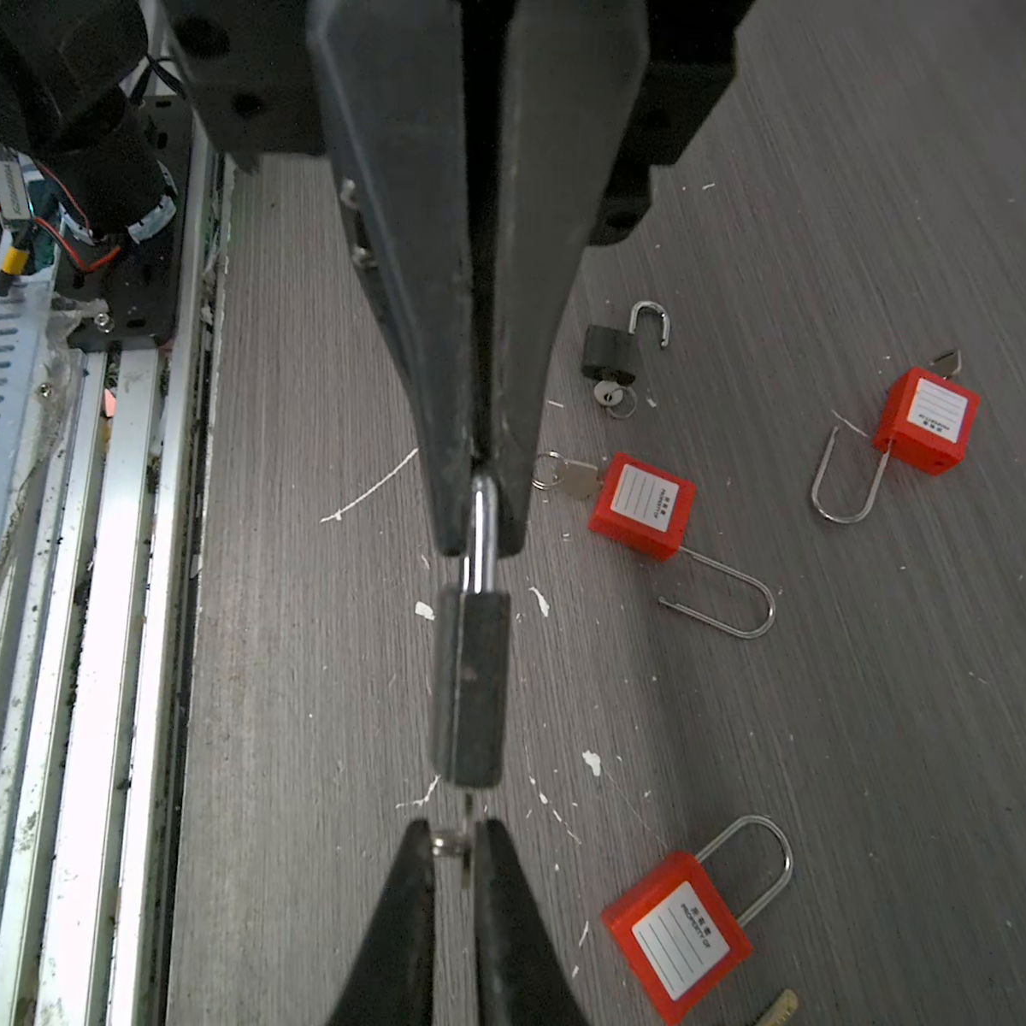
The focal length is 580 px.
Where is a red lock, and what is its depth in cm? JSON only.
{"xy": [642, 510], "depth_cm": 29.6}
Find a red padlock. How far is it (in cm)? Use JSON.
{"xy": [676, 931], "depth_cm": 23.4}
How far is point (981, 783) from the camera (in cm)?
27.3
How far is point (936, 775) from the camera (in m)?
0.274
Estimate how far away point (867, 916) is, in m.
0.253
